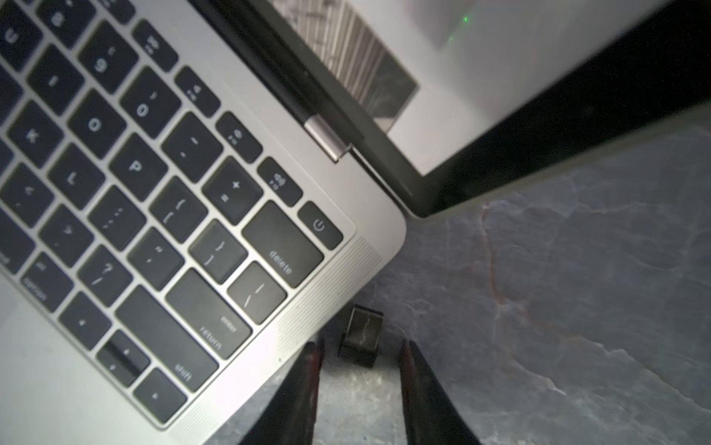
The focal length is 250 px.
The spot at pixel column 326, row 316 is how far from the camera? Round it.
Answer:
Approx. 9 cm
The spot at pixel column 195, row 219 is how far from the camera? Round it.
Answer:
Approx. 9 cm
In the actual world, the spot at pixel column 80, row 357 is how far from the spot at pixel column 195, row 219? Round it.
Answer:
Approx. 7 cm
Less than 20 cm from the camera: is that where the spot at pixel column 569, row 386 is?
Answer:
Yes
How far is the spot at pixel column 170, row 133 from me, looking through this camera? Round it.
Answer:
Approx. 8 cm
